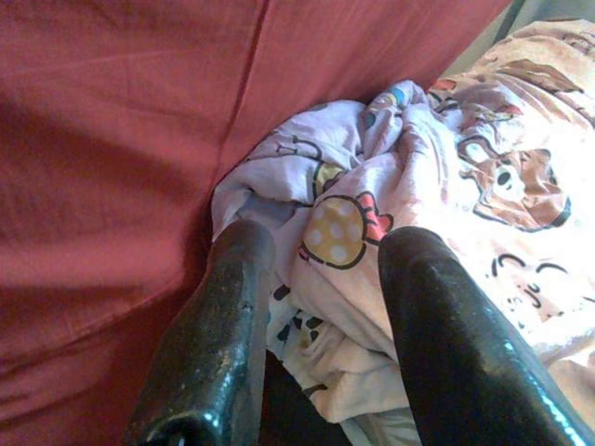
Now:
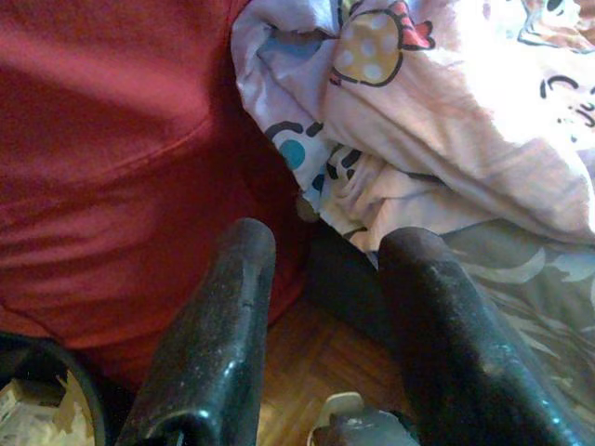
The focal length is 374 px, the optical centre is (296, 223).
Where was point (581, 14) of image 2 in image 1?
[526, 191]
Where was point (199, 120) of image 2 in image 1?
[170, 276]
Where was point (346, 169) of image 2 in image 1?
[310, 329]
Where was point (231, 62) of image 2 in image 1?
[210, 217]
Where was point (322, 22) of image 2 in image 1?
[297, 196]
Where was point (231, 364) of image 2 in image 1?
on the gripper
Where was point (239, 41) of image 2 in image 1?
[219, 202]
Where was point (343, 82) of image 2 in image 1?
[311, 260]
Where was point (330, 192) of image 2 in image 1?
[294, 343]
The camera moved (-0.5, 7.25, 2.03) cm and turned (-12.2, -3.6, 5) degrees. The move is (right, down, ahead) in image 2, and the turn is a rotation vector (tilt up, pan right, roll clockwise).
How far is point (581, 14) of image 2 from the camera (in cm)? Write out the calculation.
Match in image 1: (526, 191)
Lens distortion: too large to triangulate
Depth by eye ≈ 43.6 cm
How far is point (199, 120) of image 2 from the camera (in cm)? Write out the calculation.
Match in image 1: (170, 276)
Lens distortion: small
Corrected for the turn = (170, 276) rotated by (12.2, 3.6, -5) degrees = (198, 205)
Parallax in y = 205 - 120 = 85 px
Pixels from centre = 205 - 223 = -18 px
Depth = (focal length · move down - pixels from centre · move ahead) / parallax = (374 · 7.25 - (-18) · 2.03) / 85 = (2711.5 - (-36.54)) / 85 = 2748.04 / 85 = 32.3 cm
